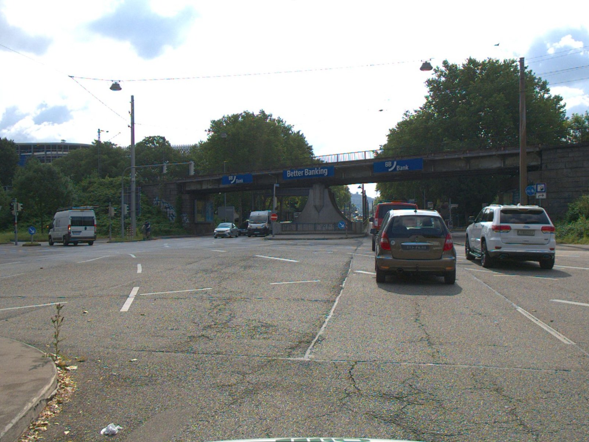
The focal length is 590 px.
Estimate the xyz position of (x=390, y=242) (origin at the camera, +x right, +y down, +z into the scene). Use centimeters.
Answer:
(217, 47, 1342)

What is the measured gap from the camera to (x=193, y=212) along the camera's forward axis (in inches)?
2919

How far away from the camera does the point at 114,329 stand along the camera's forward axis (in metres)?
8.76

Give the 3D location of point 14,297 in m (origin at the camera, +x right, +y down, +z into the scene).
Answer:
(-2.47, 0.64, 5.23)

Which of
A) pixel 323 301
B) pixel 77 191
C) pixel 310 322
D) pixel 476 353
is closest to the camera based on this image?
pixel 476 353

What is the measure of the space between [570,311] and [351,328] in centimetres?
419

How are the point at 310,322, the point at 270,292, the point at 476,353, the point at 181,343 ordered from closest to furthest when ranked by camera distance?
the point at 476,353, the point at 181,343, the point at 310,322, the point at 270,292

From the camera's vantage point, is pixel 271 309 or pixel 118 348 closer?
pixel 118 348

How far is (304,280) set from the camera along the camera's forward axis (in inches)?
573

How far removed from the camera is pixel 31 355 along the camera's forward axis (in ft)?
21.5

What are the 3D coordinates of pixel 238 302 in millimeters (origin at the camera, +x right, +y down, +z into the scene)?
(-1059, 1463, 11191)

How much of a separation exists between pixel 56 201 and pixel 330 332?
67.1 meters

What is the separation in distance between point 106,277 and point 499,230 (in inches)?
429

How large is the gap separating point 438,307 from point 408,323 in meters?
1.66

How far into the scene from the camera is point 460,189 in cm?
7787

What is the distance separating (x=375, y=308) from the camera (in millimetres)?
10583

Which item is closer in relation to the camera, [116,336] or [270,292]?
[116,336]

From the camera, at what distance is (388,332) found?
853cm

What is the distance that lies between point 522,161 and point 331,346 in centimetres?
4250

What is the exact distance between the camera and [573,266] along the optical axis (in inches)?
734

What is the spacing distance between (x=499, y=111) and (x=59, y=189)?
56193 millimetres

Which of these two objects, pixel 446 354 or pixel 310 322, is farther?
pixel 310 322

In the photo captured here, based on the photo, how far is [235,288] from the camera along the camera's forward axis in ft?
43.0
